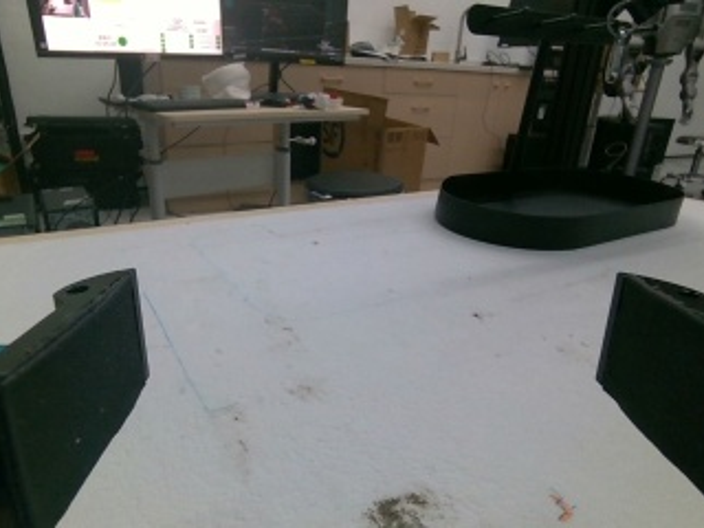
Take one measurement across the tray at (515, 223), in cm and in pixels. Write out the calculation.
Actual span ≈ 25.1 cm
Opposite edges: (436, 210), (678, 210)
Span in the image = 678 - 436 = 242 px
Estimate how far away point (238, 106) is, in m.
1.556
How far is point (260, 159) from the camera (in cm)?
204.0
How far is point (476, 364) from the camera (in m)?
0.248
